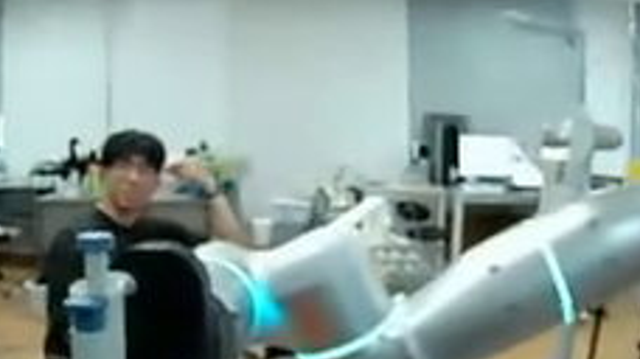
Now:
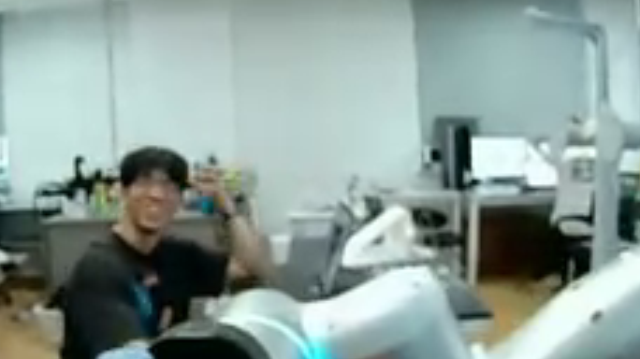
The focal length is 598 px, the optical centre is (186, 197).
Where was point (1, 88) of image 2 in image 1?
[1, 68]
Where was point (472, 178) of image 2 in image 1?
[459, 175]
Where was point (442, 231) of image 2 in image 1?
[425, 225]
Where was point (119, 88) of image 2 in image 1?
[116, 73]
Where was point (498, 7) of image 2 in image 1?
[491, 8]
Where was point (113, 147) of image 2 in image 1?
[106, 130]
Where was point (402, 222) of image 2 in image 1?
[380, 211]
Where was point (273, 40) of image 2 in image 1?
[269, 32]
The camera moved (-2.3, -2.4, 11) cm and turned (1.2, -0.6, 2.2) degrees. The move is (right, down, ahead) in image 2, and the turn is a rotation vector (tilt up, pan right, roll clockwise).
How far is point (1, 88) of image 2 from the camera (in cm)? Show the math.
In image 1: (1, 68)
Lens distortion: too large to triangulate
Depth ≈ 537.5 cm
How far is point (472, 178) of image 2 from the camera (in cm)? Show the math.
In image 1: (459, 175)
Lens distortion: too large to triangulate
Depth ≈ 453.7 cm
